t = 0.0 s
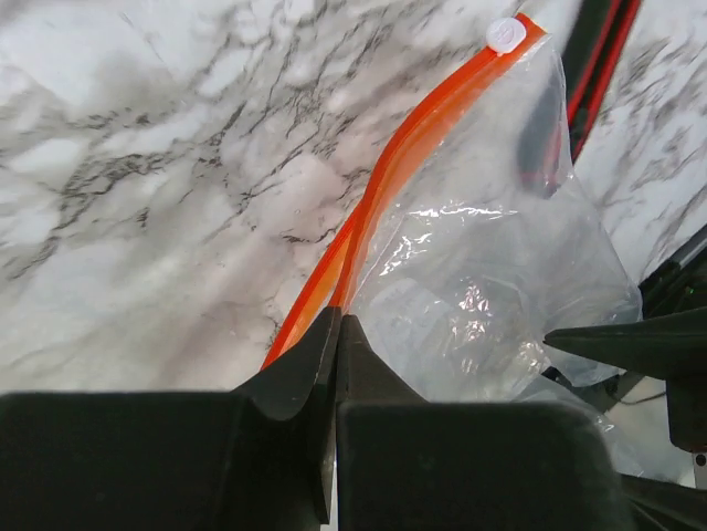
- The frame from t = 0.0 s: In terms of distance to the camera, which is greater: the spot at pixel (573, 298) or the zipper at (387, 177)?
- The spot at pixel (573, 298), by depth.
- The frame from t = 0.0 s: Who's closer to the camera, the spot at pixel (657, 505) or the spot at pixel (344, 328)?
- The spot at pixel (344, 328).
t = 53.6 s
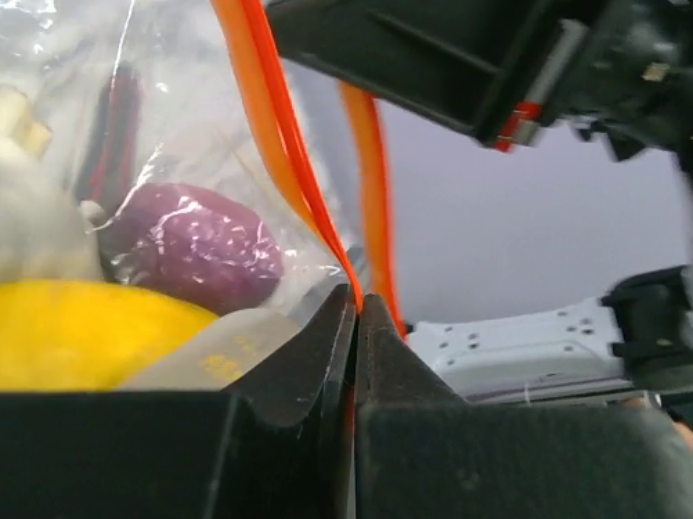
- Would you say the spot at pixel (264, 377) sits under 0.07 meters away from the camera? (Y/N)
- N.
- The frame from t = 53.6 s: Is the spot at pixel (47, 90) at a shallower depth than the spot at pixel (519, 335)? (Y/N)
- Y.
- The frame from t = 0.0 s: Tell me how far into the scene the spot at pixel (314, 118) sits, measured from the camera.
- That's 0.184 meters.
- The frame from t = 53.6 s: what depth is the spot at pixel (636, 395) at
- The spot at pixel (636, 395) sits about 0.468 meters away.
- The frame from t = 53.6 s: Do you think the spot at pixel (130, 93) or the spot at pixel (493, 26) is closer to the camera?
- Pretty sure it's the spot at pixel (493, 26).
